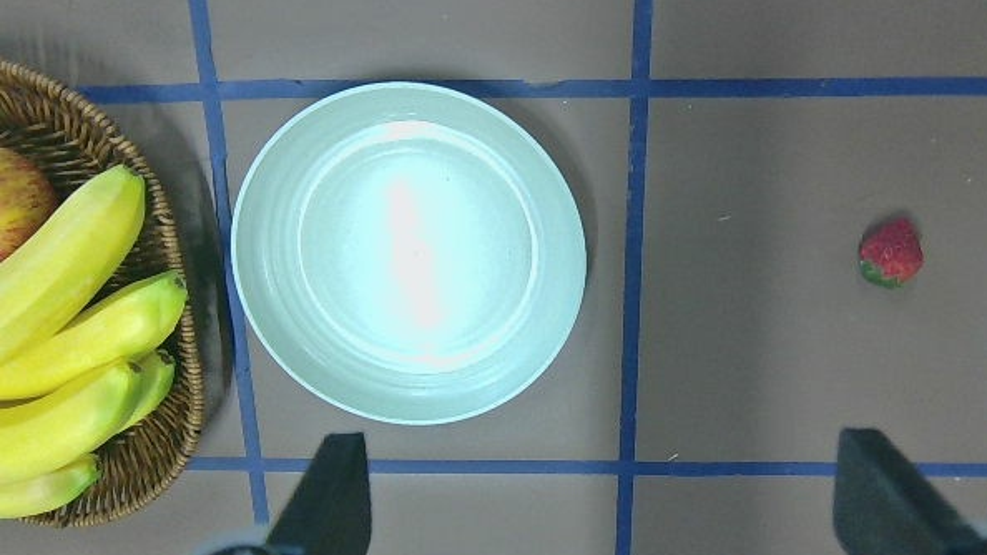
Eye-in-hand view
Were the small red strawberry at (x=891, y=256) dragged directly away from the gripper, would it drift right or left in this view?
Right.

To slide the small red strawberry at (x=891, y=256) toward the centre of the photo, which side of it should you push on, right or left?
Right.

